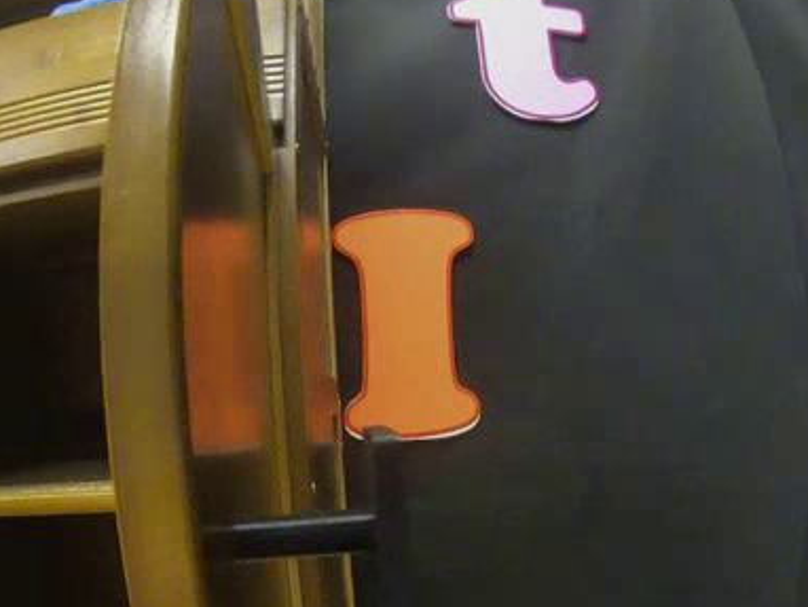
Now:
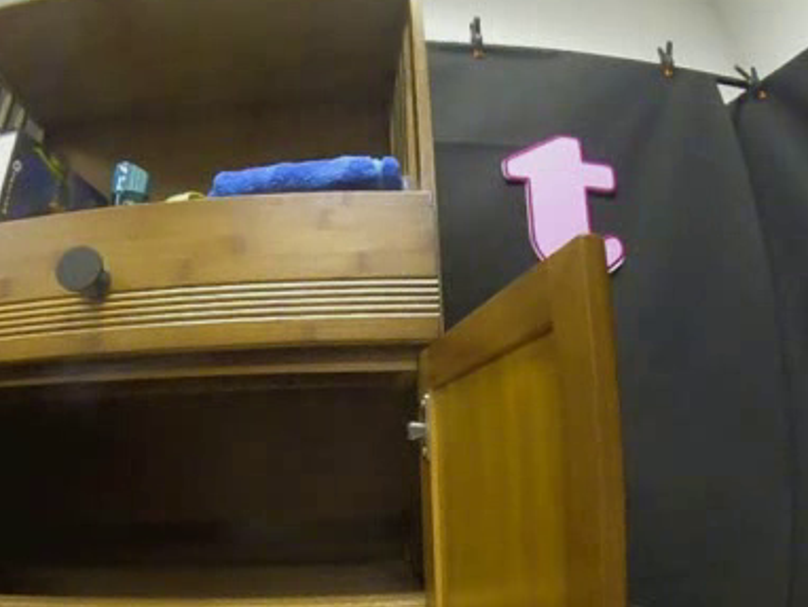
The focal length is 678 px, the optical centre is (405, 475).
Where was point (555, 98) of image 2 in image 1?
out of view
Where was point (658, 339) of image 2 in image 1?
[641, 192]
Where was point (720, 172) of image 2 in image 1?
[710, 23]
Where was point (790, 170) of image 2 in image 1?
[790, 23]
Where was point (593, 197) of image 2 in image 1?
[558, 40]
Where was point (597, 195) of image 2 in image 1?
[563, 38]
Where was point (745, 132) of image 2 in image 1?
out of view
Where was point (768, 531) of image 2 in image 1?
[785, 422]
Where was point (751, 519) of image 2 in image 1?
[764, 406]
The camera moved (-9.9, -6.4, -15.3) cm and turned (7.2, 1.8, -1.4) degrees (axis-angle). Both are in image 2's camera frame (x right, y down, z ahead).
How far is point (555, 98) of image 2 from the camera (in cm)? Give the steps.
In image 1: out of view, so can't triangulate
Estimated depth ≈ 96.7 cm
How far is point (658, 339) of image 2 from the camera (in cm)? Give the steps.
In image 1: (641, 192)
Lens distortion: too large to triangulate
Estimated depth ≈ 93.2 cm
